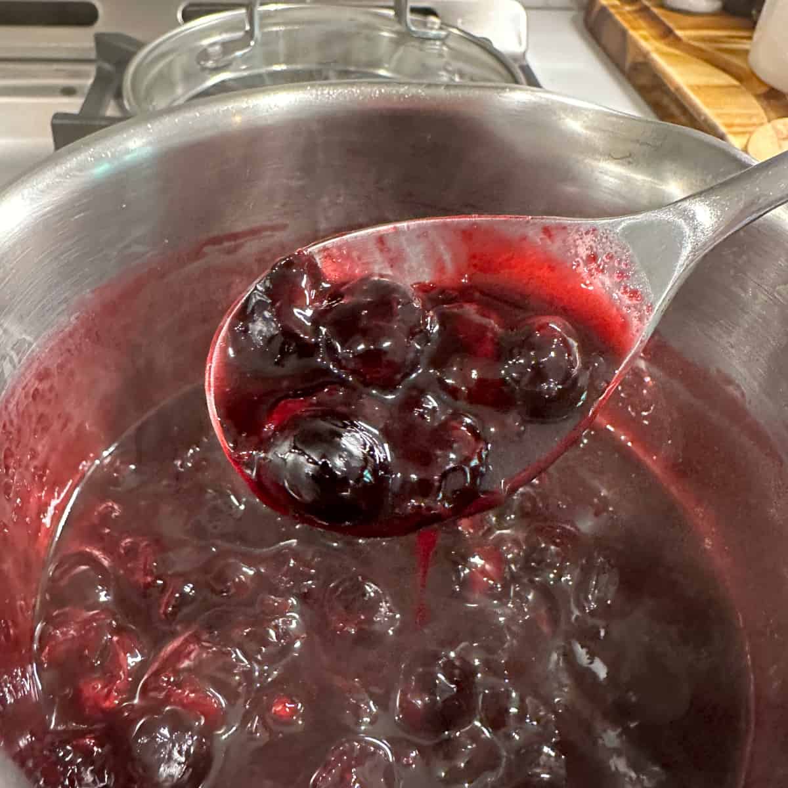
Question: I'd like to know the width of the cooked blueberry near (326, 469).
Answer: 0.7 inches

Question: i need the depth for the cooked blueberry near (326, 469)
Answer: 6.5 inches

